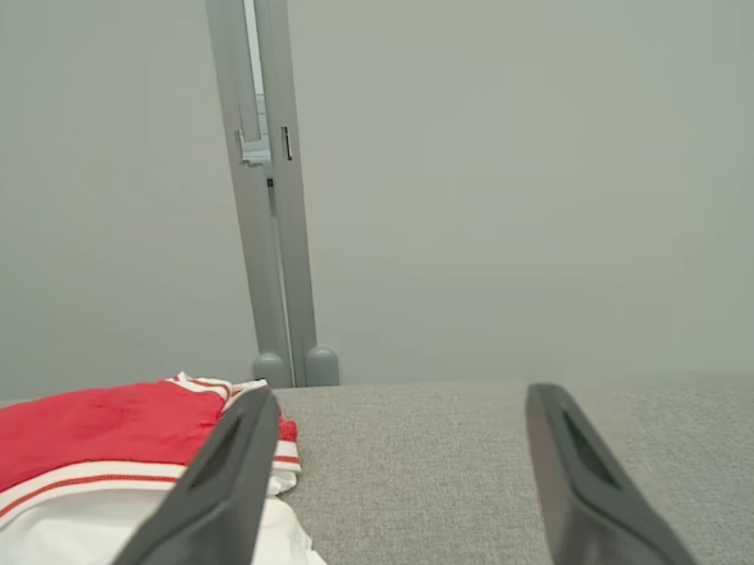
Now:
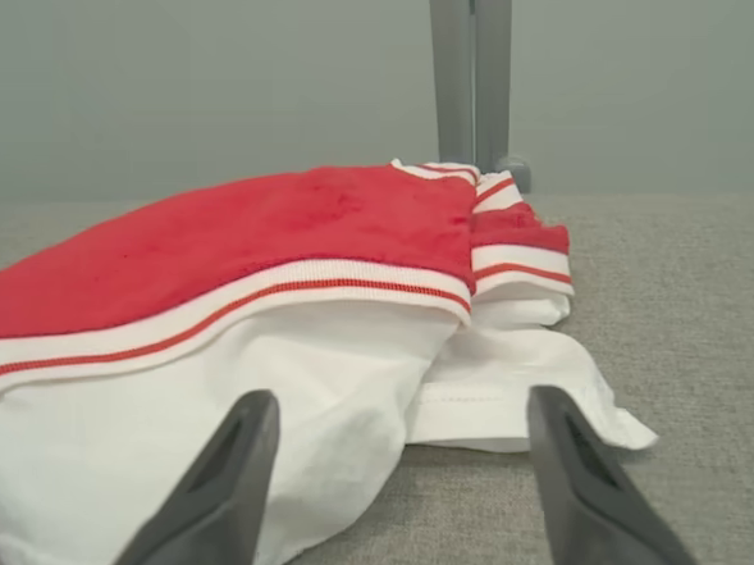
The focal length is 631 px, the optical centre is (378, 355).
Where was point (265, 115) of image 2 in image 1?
[99, 319]
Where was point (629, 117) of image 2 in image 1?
[400, 318]
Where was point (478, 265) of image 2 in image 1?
hidden
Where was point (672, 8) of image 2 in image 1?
[419, 241]
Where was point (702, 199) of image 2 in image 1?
[414, 391]
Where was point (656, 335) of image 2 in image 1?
[353, 495]
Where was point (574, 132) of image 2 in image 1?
[360, 330]
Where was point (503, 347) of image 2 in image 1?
hidden
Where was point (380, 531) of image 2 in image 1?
out of view
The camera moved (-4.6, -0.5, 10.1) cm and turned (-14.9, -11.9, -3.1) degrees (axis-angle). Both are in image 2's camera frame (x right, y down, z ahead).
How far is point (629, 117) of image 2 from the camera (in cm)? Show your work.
Same point in image 1: (400, 318)
Lens distortion: small
Corrected for the turn = (400, 318) rotated by (14.9, 11.9, 3.1) degrees = (546, 148)
Parallax in x = 546 - 629 = -83 px
Pixels from centre = 546 - 378 = 168 px
Depth = (focal length · move right - pixels from centre · move ahead) / parallax = (631 · (-4.6) - 168 · 10.1) / (-83) = (-2902.6 - 1696.8) / (-83) = -4599.4 / (-83) = 55.4 cm
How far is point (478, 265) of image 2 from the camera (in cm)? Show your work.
Same point in image 1: hidden, so can't triangulate
Depth ≈ 20.4 cm
